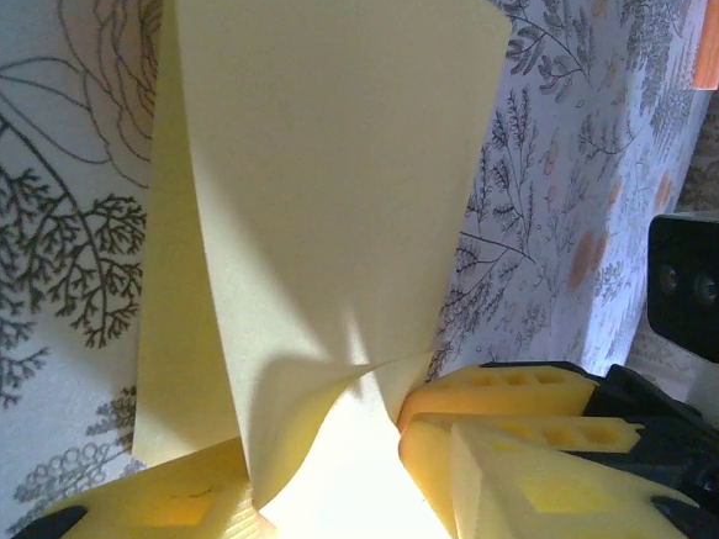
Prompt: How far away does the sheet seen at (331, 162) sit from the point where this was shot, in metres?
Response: It's about 0.099 metres away.

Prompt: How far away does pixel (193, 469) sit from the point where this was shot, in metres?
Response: It's about 0.074 metres away.

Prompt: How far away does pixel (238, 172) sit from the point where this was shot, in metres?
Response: It's about 0.082 metres away.

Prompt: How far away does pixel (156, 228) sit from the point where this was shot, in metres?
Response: It's about 0.075 metres away.

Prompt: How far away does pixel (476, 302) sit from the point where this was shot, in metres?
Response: It's about 0.180 metres away.

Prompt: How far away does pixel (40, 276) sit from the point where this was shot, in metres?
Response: It's about 0.064 metres away.

